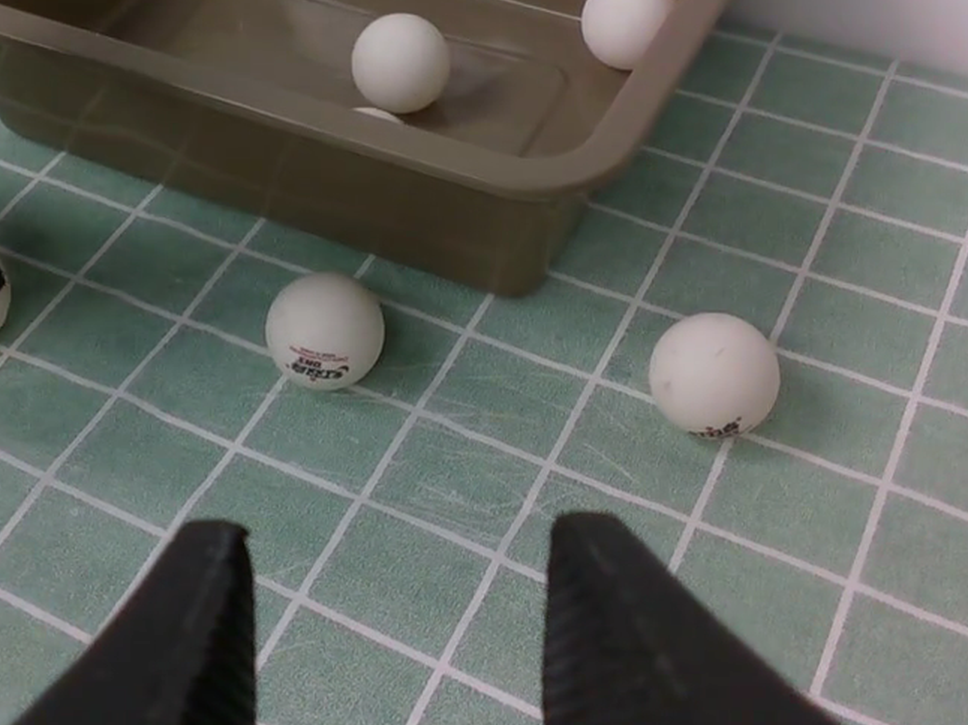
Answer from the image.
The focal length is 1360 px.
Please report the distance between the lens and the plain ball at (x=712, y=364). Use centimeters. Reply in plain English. Around 42.4 cm.
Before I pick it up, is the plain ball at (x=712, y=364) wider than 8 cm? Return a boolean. False
